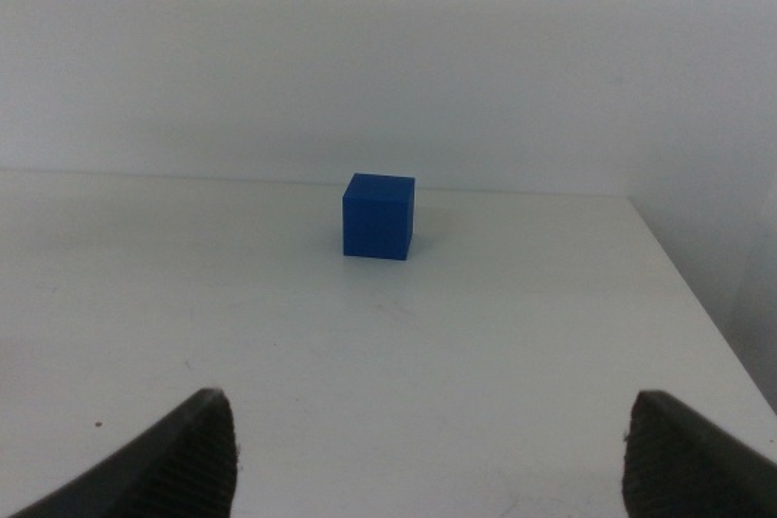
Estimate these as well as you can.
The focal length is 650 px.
Q: Before the grasp: does the blue cube fit within a 0.09 metres grip aperture? (yes/no)
A: Yes.
